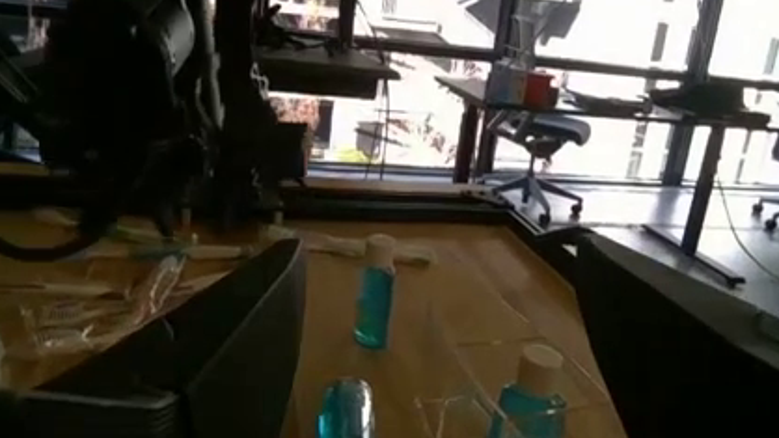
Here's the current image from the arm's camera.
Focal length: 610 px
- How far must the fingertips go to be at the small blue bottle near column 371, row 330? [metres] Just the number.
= 0.408
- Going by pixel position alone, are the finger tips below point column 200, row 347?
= no
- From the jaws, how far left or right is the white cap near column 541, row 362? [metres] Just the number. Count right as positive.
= 0.070
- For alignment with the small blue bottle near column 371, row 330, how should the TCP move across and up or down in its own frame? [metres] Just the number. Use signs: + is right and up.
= -0.029, -0.254
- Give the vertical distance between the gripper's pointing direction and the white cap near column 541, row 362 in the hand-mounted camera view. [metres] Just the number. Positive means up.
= -0.166
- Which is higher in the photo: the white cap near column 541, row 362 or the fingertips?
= the fingertips
